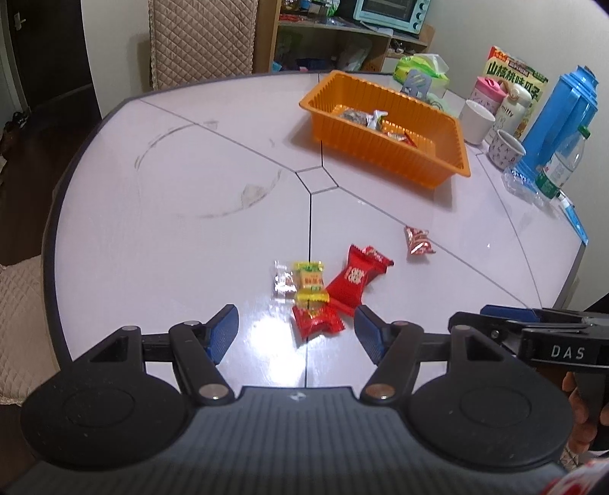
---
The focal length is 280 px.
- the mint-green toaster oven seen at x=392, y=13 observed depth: 1024 millimetres
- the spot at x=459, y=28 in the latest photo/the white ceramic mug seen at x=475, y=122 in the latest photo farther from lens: The spot at x=459, y=28 in the latest photo
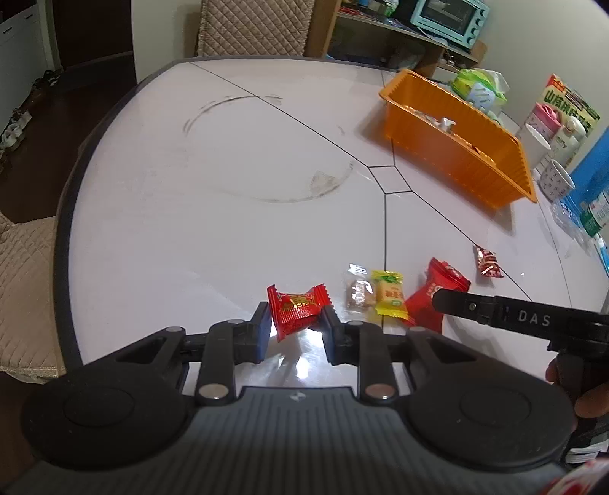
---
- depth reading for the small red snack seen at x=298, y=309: 152 millimetres
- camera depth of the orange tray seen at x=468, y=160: 333 millimetres
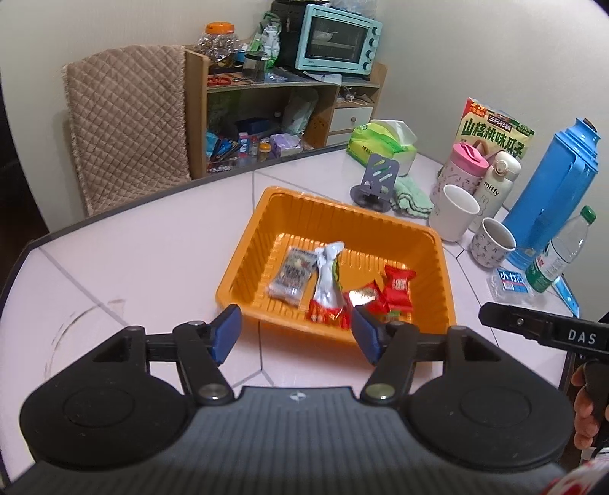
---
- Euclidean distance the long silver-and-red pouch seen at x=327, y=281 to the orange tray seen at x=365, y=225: 115 millimetres
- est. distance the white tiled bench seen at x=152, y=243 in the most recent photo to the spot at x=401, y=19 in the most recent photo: 1387 millimetres
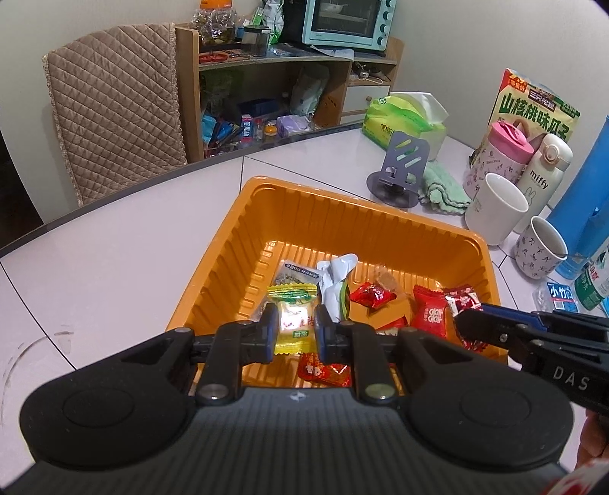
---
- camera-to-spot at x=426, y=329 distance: 247 millimetres
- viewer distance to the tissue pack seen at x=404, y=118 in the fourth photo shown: 454 millimetres
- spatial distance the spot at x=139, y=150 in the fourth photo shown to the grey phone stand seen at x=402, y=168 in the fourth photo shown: 855 millimetres
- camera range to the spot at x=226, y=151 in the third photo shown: 1027 millimetres
